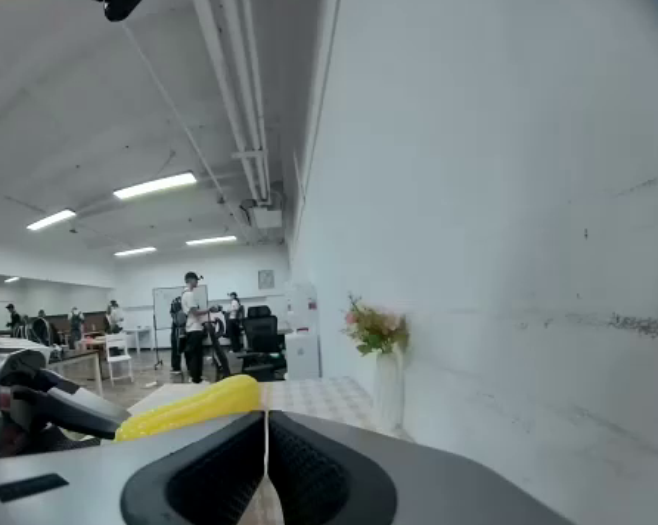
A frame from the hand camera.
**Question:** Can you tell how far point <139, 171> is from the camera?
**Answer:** 2.67 metres

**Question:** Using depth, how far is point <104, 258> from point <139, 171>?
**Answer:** 3.15 metres

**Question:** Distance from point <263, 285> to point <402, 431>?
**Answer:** 4.53 metres

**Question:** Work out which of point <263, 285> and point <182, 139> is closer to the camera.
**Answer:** point <182, 139>

